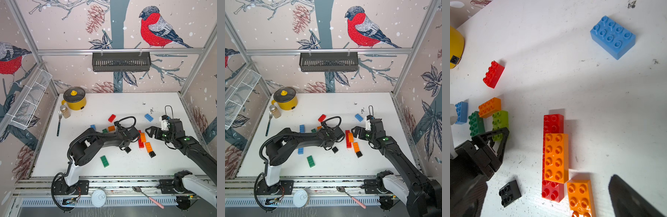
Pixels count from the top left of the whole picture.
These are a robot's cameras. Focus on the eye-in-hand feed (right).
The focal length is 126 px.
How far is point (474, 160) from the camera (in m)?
0.20
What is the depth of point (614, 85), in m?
0.20
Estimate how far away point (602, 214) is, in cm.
17.5
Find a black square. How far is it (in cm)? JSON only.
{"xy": [509, 193], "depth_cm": 23.9}
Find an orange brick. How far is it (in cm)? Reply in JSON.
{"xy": [556, 157], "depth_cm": 18.4}
